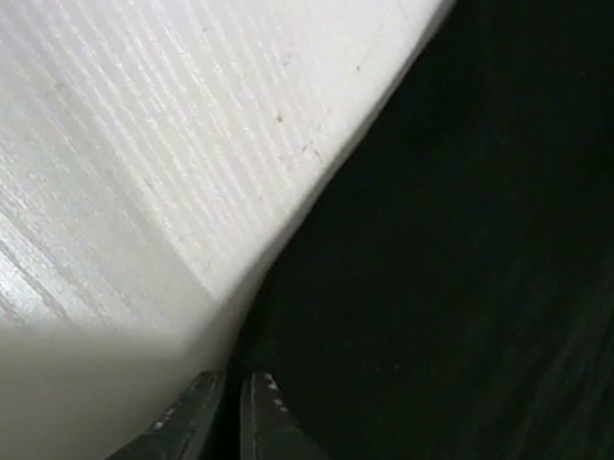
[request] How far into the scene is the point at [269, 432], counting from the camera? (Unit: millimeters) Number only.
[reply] 104
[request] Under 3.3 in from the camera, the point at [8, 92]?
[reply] no
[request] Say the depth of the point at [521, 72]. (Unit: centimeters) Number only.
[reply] 24.3
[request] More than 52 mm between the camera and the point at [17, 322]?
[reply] yes
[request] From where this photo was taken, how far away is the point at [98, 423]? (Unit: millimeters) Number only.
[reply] 129
